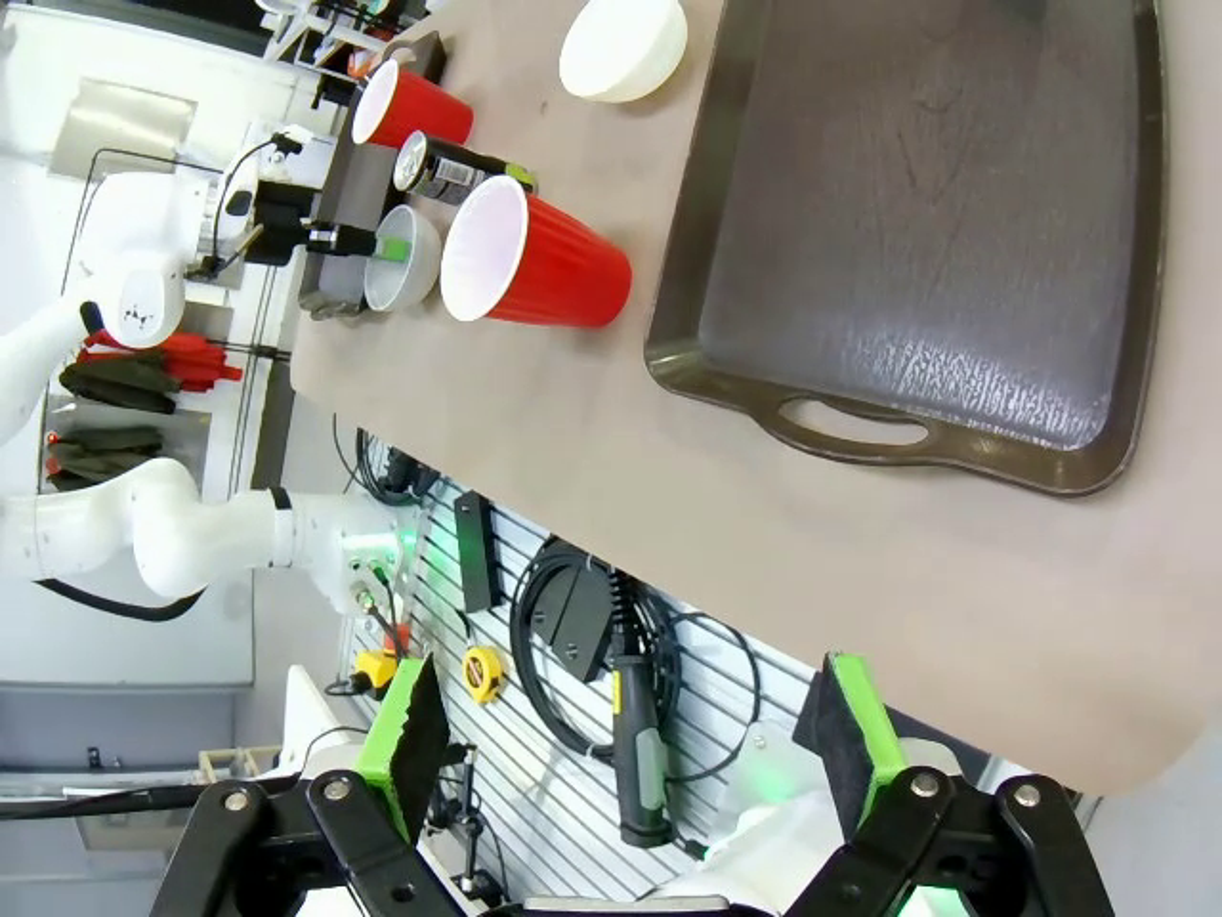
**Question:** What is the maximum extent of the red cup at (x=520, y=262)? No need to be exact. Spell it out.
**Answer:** Thirteen centimetres

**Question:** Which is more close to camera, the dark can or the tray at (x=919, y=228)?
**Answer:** The tray

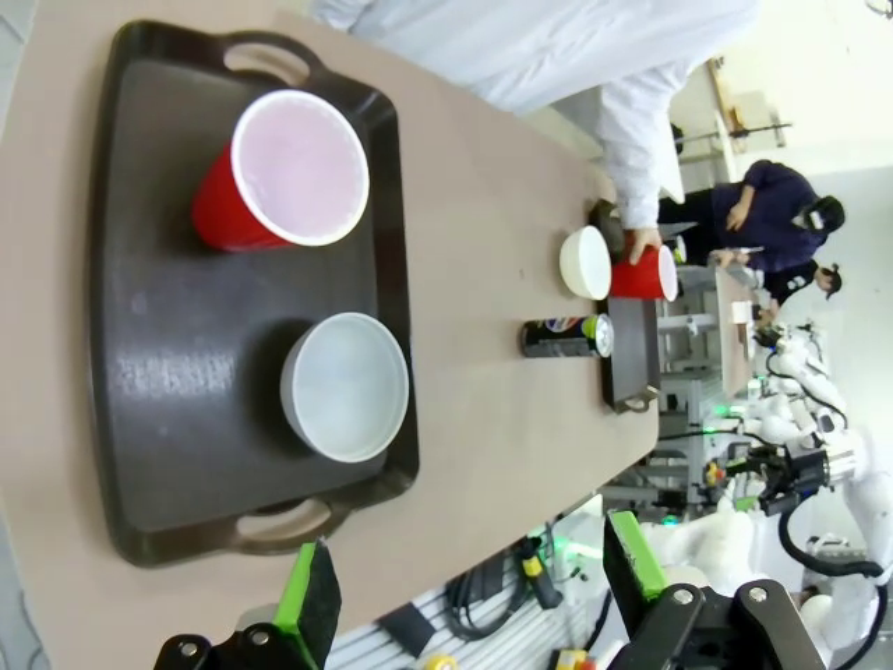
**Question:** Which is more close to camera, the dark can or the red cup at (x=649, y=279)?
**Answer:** The dark can

